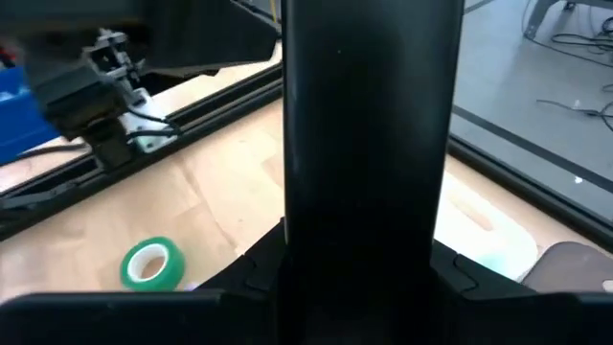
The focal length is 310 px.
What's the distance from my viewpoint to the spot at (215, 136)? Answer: The spot at (215, 136) is at a depth of 500 mm.
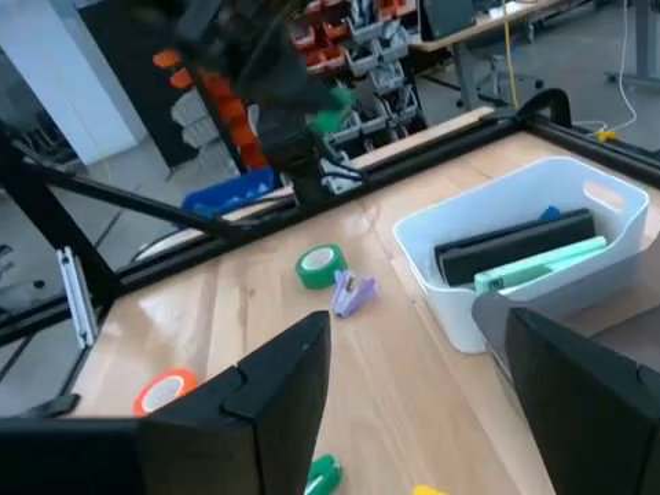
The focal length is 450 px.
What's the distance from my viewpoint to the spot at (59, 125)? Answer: The spot at (59, 125) is at a depth of 4836 mm.
